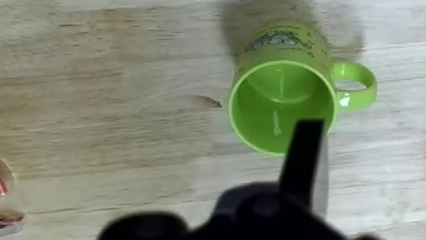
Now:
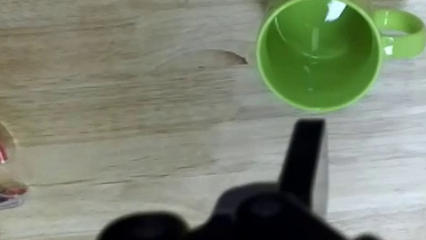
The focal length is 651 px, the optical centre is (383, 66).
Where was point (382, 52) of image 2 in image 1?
[337, 104]
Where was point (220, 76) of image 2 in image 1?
[197, 118]
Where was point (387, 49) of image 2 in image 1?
[342, 101]
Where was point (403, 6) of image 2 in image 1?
[358, 58]
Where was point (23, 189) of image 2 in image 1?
[20, 217]
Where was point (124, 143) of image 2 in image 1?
[112, 176]
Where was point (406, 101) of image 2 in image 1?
[363, 138]
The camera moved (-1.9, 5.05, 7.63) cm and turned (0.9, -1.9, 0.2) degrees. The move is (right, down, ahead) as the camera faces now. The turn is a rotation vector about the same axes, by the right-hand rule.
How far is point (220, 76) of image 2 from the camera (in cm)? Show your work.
In image 1: (197, 118)
Lens distortion: small
With the camera's turn undone = (197, 118) rotated by (-0.9, 1.9, -0.2) degrees = (220, 128)
Shift in y = 128 - 76 = 52 px
Pixels from centre = 128 - 66 = 62 px
Depth = (focal length × move down - pixels from centre × move ahead) / shift = (651 × 5.05 - 62 × 7.63) / 52 = (3287.55 - 473.06) / 52 = 2814.49 / 52 = 54.1 cm
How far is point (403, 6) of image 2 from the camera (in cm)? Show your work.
In image 1: (358, 58)
Lens distortion: small
With the camera's turn undone = (358, 58) rotated by (-0.9, 1.9, -0.2) degrees = (380, 68)
Shift in y = 68 - 6 = 62 px
Pixels from centre = 68 - 66 = 2 px
Depth = (focal length × move down - pixels from centre × move ahead) / shift = (651 × 5.05 - 2 × 7.63) / 62 = (3287.55 - 15.26) / 62 = 3272.29 / 62 = 52.8 cm
